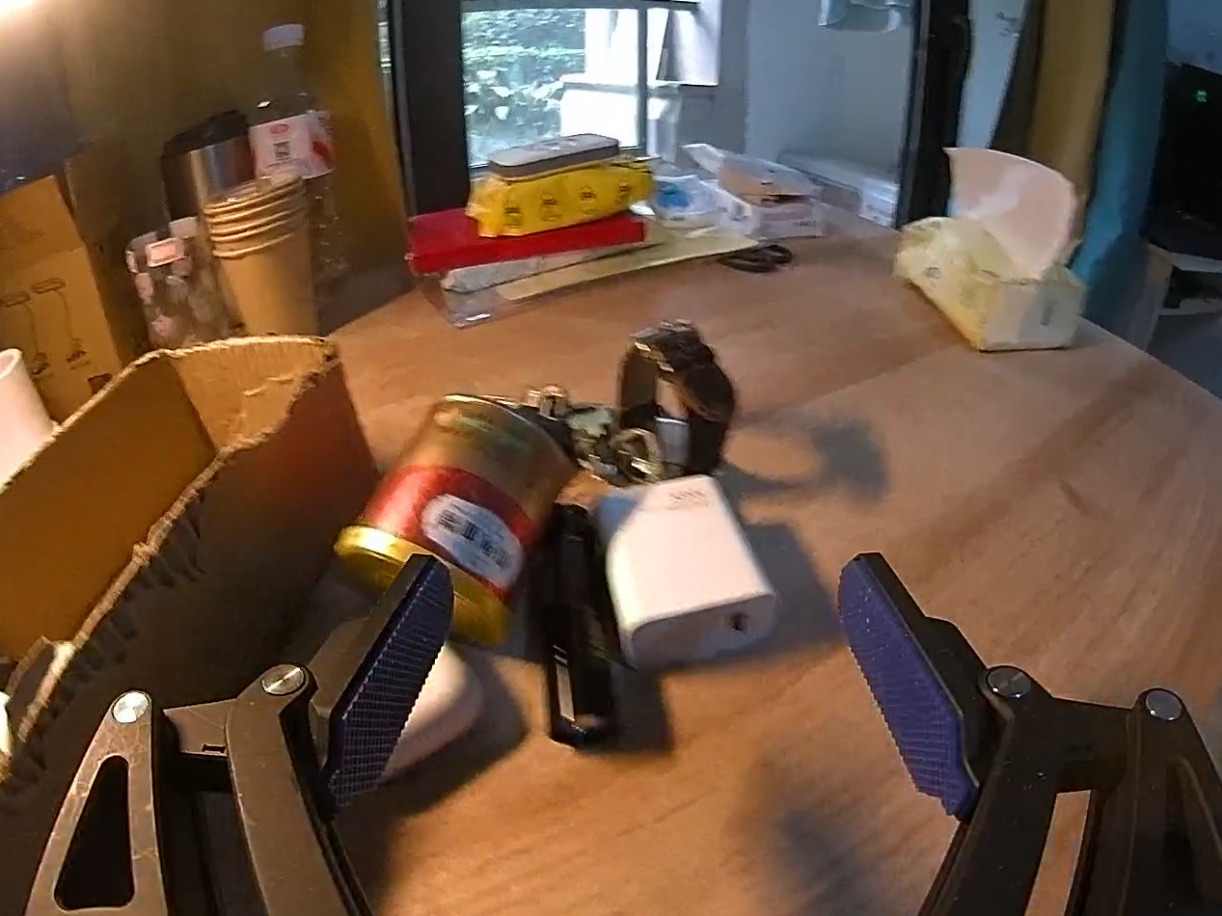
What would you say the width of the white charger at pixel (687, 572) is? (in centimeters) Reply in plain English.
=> The width across the white charger at pixel (687, 572) works out to 4.5 cm.
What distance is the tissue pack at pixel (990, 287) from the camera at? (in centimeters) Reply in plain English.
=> The tissue pack at pixel (990, 287) sits 31.0 cm from the camera.
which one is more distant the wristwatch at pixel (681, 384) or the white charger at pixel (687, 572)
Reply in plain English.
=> Of the wristwatch at pixel (681, 384) and the white charger at pixel (687, 572), the one farther from the camera is the wristwatch.
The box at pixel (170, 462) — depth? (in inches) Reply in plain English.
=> Looking through the camera, the box at pixel (170, 462) is about 8.4 in away.
